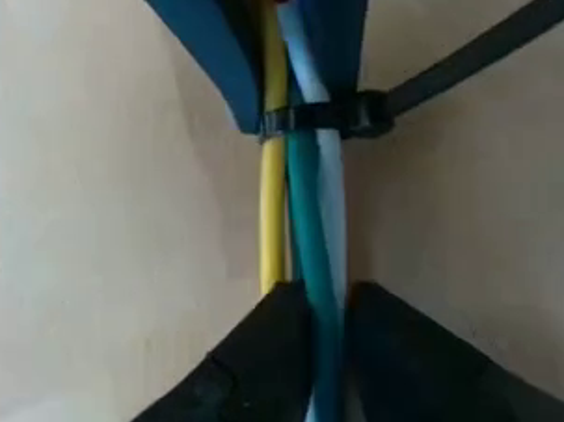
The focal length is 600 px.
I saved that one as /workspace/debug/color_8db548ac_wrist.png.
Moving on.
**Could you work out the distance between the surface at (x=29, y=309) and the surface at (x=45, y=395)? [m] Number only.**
0.020

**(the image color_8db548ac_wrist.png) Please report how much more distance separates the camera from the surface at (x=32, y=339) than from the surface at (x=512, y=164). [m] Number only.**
0.021

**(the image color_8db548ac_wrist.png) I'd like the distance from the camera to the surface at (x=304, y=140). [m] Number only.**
0.108

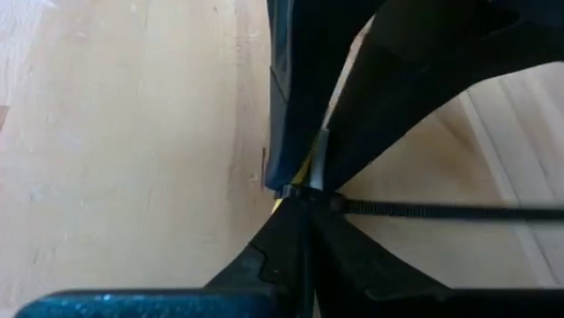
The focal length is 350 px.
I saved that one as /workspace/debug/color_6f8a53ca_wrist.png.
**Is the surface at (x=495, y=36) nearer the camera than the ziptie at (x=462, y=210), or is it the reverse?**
surface at (x=495, y=36)

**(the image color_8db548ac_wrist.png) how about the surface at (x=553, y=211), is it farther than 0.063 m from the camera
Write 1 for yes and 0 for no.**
1

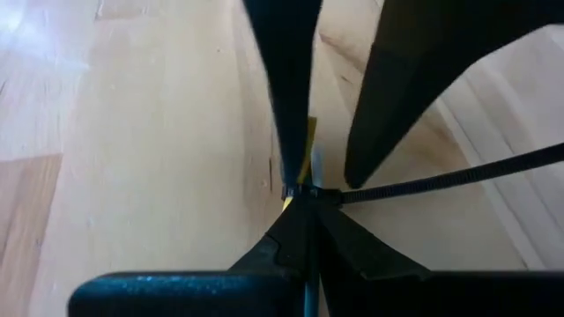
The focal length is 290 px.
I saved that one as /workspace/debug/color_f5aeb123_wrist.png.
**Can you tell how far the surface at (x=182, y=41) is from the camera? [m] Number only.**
0.148

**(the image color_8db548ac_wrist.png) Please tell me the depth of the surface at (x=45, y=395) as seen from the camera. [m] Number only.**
0.132

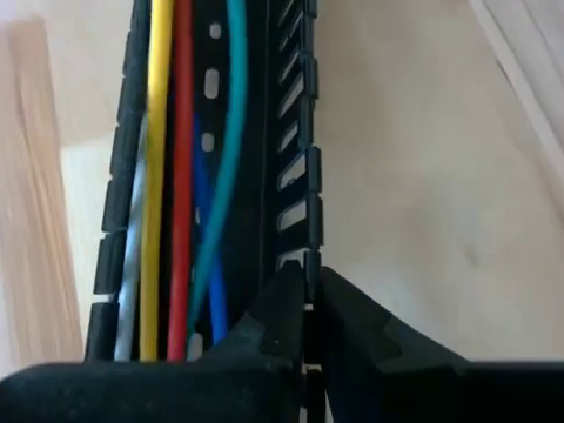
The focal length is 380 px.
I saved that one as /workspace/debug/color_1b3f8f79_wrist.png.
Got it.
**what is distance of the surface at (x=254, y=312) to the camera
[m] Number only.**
0.074

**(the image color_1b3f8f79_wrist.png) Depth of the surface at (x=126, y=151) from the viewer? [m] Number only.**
0.104

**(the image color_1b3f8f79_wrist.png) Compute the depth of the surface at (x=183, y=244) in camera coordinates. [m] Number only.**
0.108

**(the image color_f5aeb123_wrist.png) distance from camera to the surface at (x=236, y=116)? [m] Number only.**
0.129

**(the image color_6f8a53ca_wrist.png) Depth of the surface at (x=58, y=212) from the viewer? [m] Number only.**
0.102

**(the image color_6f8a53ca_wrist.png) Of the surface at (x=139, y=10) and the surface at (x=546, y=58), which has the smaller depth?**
surface at (x=546, y=58)

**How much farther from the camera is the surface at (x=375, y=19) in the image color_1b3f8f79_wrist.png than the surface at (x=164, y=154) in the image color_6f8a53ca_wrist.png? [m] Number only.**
0.048

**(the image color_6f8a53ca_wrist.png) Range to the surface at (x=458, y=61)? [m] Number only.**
0.085

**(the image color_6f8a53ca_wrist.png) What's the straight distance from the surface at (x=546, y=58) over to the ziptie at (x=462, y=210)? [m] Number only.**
0.060

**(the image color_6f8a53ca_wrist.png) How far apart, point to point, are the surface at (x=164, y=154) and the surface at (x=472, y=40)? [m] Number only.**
0.094

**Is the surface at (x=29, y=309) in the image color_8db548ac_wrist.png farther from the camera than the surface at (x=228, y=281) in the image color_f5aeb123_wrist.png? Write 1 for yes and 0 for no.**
1

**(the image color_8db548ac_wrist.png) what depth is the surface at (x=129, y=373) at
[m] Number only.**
0.128

